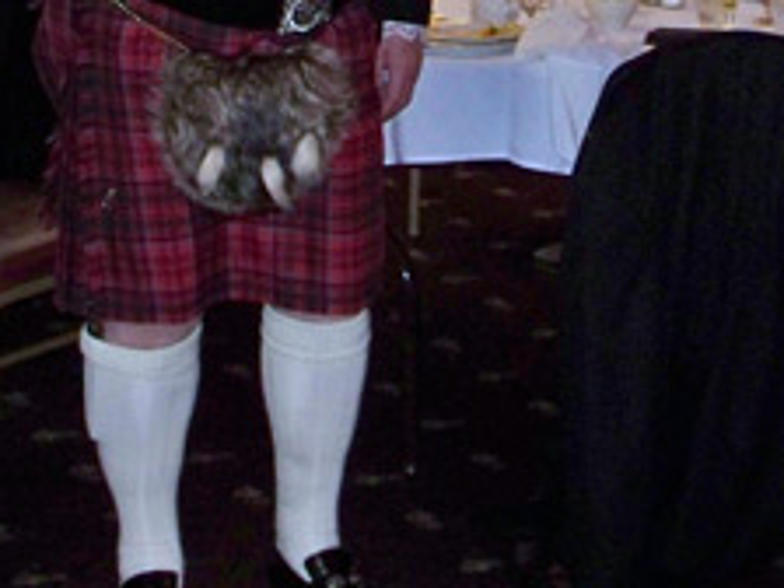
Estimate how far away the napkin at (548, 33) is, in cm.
423.0
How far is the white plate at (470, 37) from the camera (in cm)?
415.2
